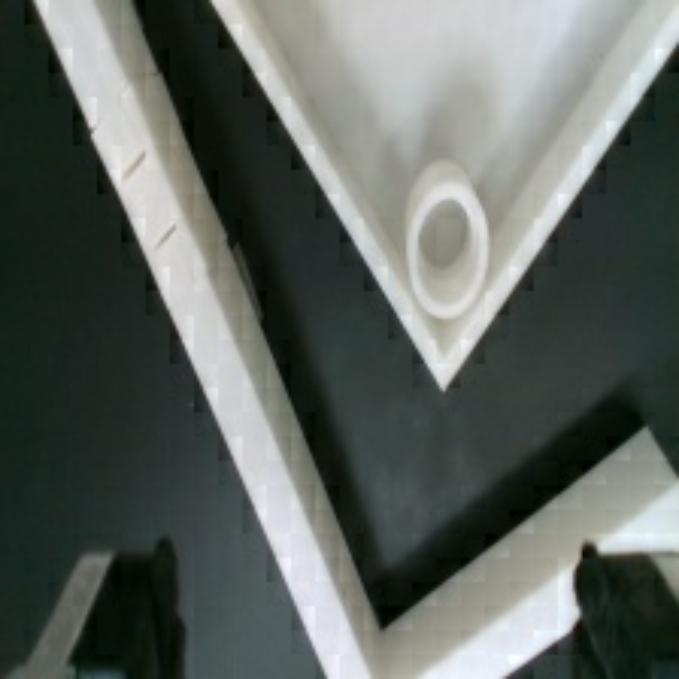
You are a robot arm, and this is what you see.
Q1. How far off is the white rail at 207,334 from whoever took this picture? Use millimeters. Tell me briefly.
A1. From the viewpoint of this photo, the white rail at 207,334 is 211 mm away.

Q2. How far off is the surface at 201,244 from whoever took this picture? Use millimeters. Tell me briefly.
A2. From the viewpoint of this photo, the surface at 201,244 is 207 mm away.

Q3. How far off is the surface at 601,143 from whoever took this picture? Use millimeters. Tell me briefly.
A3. From the viewpoint of this photo, the surface at 601,143 is 180 mm away.

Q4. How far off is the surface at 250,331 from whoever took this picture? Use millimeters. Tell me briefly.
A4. From the viewpoint of this photo, the surface at 250,331 is 224 mm away.

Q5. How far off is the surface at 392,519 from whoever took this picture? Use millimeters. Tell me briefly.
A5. From the viewpoint of this photo, the surface at 392,519 is 255 mm away.

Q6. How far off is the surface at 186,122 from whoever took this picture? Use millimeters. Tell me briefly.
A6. From the viewpoint of this photo, the surface at 186,122 is 219 mm away.

